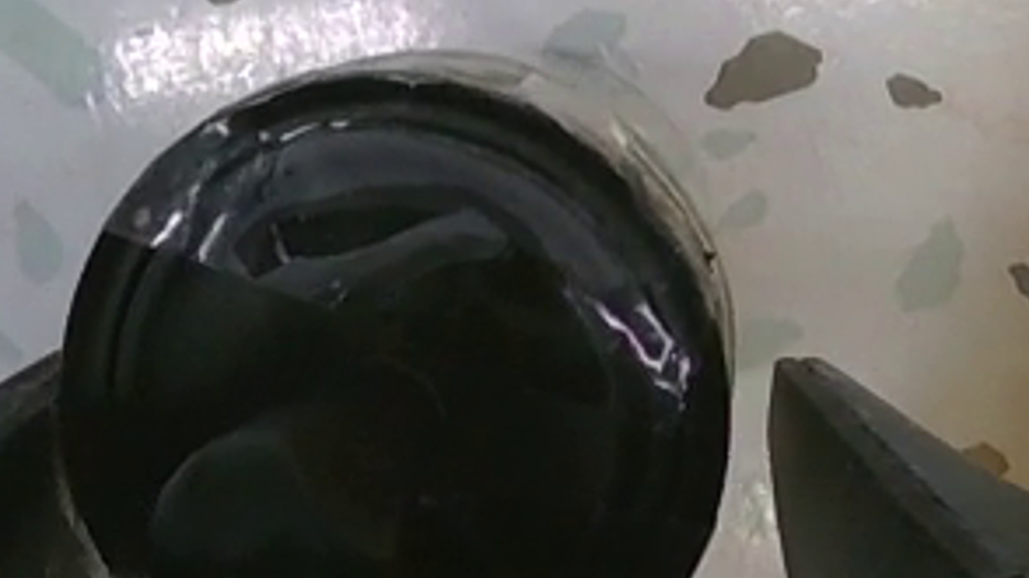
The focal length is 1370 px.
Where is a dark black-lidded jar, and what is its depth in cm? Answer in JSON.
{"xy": [397, 390], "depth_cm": 11.4}
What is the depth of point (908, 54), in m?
0.219
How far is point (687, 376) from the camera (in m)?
0.117
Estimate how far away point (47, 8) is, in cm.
23.5
